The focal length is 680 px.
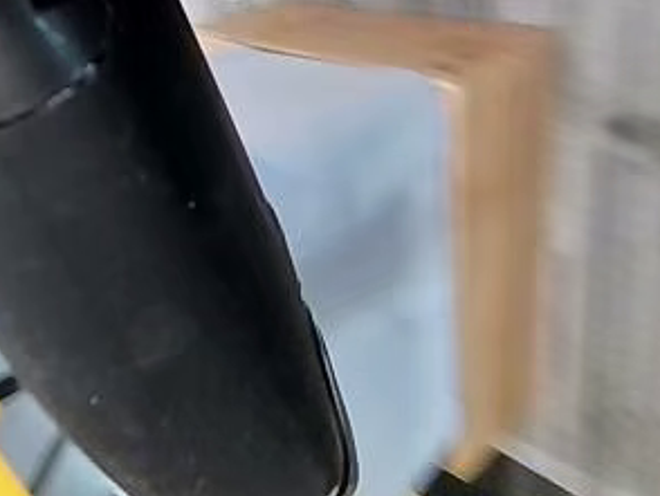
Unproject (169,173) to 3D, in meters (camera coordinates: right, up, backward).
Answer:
(-0.016, 0.007, -0.065)

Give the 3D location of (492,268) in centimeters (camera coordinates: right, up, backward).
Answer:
(16.5, -1.7, -73.9)

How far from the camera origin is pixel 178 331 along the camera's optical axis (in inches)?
2.83

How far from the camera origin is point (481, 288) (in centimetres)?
73.2

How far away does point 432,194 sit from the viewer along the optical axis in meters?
0.624

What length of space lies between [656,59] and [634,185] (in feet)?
0.426

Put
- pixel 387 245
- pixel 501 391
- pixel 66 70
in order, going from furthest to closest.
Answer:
pixel 501 391, pixel 387 245, pixel 66 70

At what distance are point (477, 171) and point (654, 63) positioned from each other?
0.188 meters

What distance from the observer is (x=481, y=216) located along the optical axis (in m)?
0.695

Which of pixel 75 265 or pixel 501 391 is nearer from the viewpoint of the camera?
pixel 75 265

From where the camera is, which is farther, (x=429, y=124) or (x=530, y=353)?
(x=530, y=353)

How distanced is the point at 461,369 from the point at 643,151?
0.282m

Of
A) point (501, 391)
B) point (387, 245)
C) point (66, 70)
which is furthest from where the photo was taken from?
point (501, 391)

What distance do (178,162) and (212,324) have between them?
0.019 metres

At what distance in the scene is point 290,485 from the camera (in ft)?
0.295

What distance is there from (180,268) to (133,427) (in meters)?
0.021

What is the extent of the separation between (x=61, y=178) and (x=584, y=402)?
2.979 feet

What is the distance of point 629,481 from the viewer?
0.896 metres

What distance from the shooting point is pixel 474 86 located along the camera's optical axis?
2.082ft

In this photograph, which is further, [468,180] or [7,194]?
[468,180]

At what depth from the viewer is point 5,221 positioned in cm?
6.1

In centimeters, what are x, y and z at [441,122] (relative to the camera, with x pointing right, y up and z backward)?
(9.8, 11.5, -61.8)

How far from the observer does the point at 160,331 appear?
7.1cm
